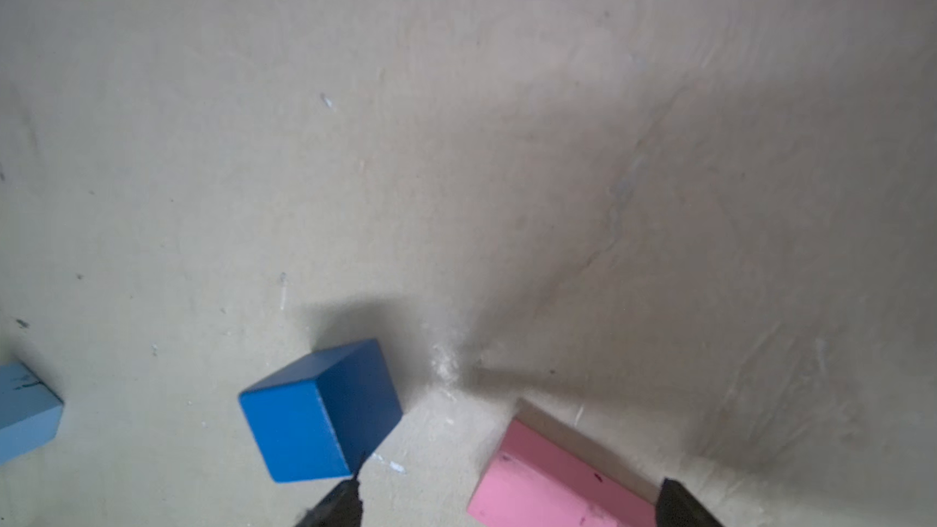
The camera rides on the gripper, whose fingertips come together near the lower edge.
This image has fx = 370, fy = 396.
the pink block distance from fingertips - 2.0 cm.
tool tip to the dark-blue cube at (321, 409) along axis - 1.6 cm.
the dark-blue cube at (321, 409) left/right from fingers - 5.0 cm left.
